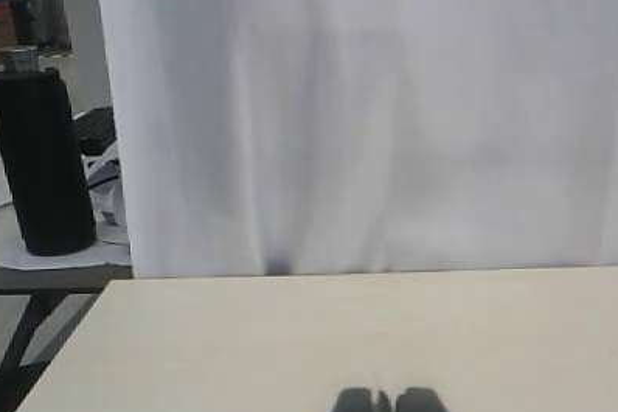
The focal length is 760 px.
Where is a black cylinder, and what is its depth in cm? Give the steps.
Position in the image: (30, 100)
Edges: (21, 71), (65, 254)
Span in pixels = √((65 - 21)² + (254 - 71)²) = 188 px
Real span ≈ 17.3 cm
Depth = focal length × real span / span in pixels = 760 × 17.3 / 188 = 69.9 cm
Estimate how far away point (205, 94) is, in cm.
60.9
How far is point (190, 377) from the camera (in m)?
0.539
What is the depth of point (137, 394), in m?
0.519
